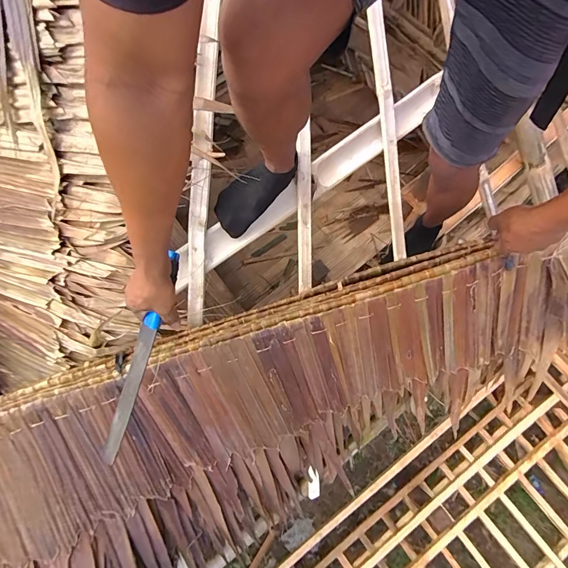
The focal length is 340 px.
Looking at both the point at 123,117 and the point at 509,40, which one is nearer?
the point at 123,117

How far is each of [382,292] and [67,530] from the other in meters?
0.817

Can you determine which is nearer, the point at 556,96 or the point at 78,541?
the point at 556,96

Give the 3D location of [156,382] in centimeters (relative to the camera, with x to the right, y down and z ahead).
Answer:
(-25.1, 19.4, 66.5)

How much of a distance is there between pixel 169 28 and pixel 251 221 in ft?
1.624

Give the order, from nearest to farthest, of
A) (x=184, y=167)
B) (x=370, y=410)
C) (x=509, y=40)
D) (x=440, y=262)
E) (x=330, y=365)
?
(x=184, y=167)
(x=509, y=40)
(x=440, y=262)
(x=330, y=365)
(x=370, y=410)

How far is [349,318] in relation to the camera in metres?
0.638

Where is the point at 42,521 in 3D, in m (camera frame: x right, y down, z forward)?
(-0.508, 0.499, 0.709)

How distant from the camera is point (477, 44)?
47.5 centimetres

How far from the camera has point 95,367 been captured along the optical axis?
0.713 m

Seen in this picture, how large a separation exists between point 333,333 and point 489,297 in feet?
1.009

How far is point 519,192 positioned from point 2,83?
90.24 inches

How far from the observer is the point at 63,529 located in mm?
709

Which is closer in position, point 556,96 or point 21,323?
point 556,96

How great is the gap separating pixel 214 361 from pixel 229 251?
0.806ft

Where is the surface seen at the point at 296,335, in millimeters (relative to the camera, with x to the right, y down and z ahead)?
(24, 98, 640)

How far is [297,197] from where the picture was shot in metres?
0.774

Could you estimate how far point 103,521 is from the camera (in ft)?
2.353

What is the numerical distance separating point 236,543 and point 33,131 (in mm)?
1052

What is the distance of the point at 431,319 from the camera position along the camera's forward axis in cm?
67.1

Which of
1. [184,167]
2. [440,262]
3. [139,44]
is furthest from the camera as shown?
[440,262]

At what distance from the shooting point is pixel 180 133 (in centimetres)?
32.4

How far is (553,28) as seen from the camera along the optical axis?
41.1 cm
